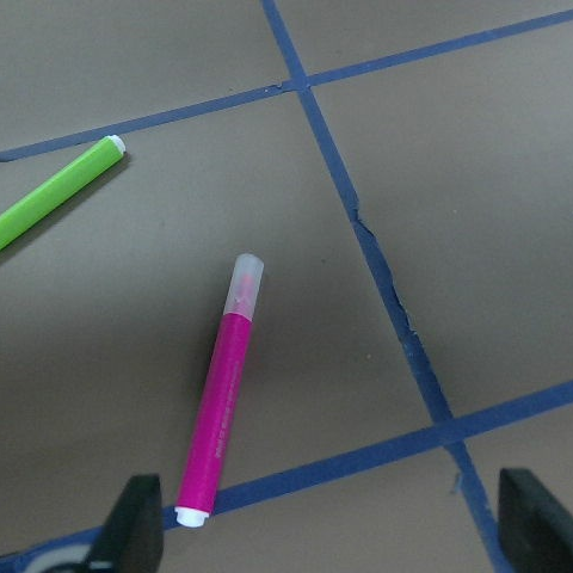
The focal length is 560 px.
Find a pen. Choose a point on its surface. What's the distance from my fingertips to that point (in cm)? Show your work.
Where the fingertips would meet: at (326, 486), depth ≈ 16.0 cm
Pen: at (199, 486), depth ≈ 24.2 cm
Forward = object depth − fingertip depth = 24.2 − 16.0 = 8.2 cm
Right of the fingertips ≈ -4.9 cm
Down from the fingertips ≈ 3.0 cm
Straight-line distance = √(forward² + right² + down²) = √(8.2² + (-4.9)² + 3.0²) = 10.0 cm
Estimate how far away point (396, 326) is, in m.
0.283
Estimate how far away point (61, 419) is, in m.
0.272
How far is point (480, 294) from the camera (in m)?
0.289
